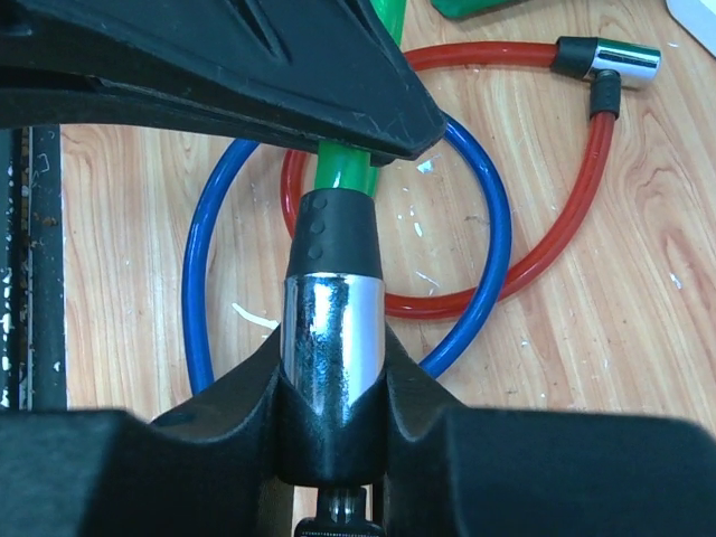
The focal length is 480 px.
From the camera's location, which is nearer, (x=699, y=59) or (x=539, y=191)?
(x=539, y=191)

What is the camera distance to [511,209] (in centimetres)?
28.9

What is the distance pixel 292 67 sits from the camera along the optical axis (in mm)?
96

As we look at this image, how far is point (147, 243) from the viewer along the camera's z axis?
0.285 meters

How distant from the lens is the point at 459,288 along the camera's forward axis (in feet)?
0.909

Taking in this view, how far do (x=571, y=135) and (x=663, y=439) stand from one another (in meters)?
0.307

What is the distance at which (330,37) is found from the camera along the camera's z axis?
101 millimetres

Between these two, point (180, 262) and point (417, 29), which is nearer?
point (180, 262)

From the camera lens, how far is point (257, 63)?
93 millimetres

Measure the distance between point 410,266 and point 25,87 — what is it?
213 millimetres

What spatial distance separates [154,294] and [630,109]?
0.317 m

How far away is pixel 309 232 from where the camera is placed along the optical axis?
9.7cm

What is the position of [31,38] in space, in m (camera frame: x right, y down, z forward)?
(-0.054, -0.038, 0.078)

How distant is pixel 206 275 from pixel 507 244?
0.563 feet

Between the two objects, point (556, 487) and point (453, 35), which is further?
point (453, 35)

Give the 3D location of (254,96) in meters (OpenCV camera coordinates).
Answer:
(-0.020, -0.033, 0.092)

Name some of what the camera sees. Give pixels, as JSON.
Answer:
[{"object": "blue cable", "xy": [195, 280]}, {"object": "red cable", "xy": [480, 53]}]

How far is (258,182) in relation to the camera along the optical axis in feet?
0.967
